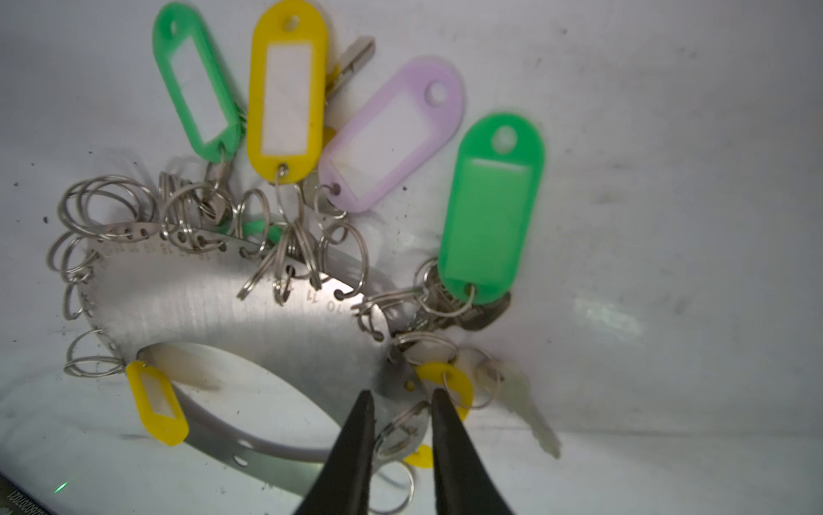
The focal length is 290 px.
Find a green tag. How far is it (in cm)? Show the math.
Position in the image: (498, 170)
Endpoints: (449, 200), (530, 216)
Span in the image = √((530 - 449)² + (216 - 200)²) = 83 px
Actual span ≈ 2.2 cm
Distance from the camera = focal length · actual span / span in the image = 290 · 2.2 / 83 = 7.7 cm
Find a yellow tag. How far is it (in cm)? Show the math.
Position in the image: (158, 406)
Endpoints: (138, 361), (174, 445)
Span in the image = √((174 - 138)² + (445 - 361)²) = 91 px
Actual span ≈ 4.1 cm
Distance from the camera = focal length · actual span / span in the image = 290 · 4.1 / 91 = 13.1 cm
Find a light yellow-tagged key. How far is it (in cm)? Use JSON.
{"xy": [287, 83], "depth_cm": 8.3}
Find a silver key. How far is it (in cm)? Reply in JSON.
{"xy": [515, 390], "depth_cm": 9.4}
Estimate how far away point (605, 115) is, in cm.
6.9
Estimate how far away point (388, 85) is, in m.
0.08
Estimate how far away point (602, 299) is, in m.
0.08
